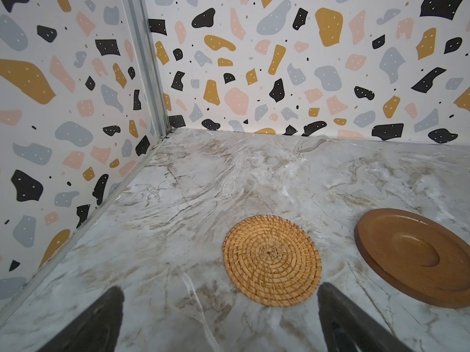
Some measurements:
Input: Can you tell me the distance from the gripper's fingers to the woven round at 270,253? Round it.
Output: That's about 15 cm.
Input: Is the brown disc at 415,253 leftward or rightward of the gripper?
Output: I'm going with right.
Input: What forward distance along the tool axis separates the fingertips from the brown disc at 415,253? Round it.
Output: 10 cm in the pointing direction.
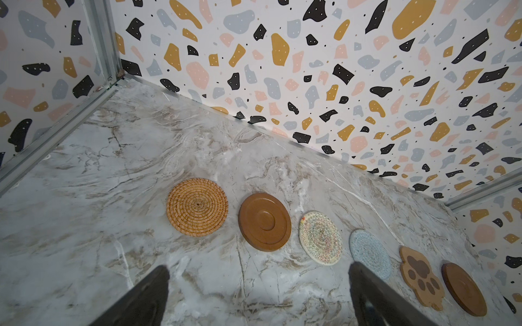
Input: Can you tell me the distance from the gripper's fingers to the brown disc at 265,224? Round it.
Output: That's about 27 cm.
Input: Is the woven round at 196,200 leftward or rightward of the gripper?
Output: I'm going with left.
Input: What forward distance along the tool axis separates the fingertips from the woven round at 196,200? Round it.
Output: 22 cm in the pointing direction.
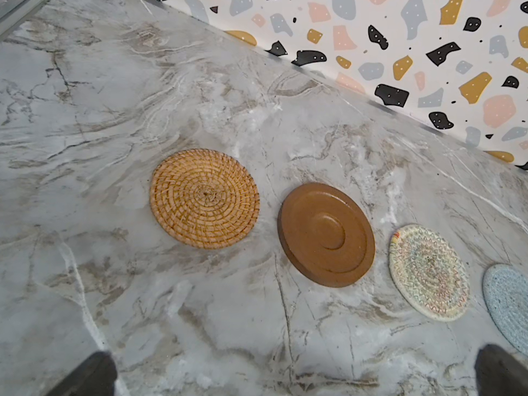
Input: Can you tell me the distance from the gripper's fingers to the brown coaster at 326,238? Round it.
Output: That's about 29 cm.
